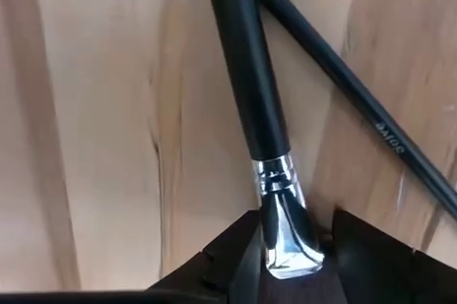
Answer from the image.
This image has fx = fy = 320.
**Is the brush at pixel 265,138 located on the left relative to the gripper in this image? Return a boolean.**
True

